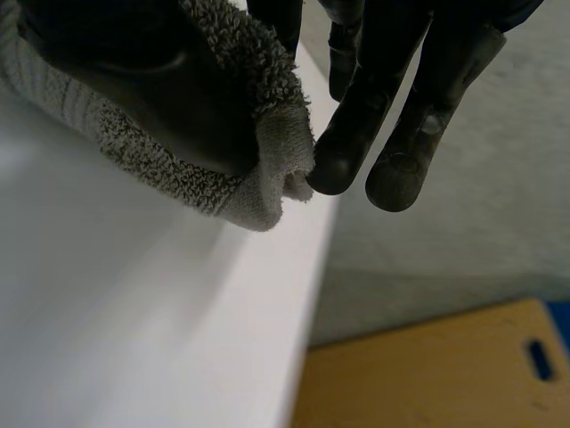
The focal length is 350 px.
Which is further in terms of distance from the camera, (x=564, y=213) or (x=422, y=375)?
(x=422, y=375)

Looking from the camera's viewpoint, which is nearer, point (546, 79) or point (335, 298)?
point (546, 79)

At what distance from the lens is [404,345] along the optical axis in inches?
35.50

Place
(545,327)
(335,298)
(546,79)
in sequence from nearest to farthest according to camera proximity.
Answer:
(546,79)
(545,327)
(335,298)

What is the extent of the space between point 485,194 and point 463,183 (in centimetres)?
5.0

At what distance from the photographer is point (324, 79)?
0.635m

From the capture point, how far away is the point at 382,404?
832 mm

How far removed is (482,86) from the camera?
0.580 meters

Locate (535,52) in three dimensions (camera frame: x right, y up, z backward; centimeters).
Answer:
(39.1, 24.5, -53.6)

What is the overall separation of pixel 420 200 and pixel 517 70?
0.279 metres

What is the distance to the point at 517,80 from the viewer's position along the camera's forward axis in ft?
1.846

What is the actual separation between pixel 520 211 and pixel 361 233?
0.319 m

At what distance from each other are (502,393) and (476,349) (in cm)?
10.3

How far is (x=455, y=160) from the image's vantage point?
66.3 centimetres

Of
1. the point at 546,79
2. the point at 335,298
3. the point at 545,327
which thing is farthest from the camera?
the point at 335,298

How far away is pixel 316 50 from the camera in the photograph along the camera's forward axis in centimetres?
61.6

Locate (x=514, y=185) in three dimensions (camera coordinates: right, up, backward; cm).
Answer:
(44.1, 4.8, -66.0)

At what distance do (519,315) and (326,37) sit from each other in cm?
73.9

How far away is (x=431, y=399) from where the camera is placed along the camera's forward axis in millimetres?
784

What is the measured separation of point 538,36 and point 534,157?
0.204 metres

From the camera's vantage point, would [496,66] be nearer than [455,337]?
Yes

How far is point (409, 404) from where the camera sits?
2.636ft

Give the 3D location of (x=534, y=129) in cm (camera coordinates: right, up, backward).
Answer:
(43.4, 13.9, -59.5)
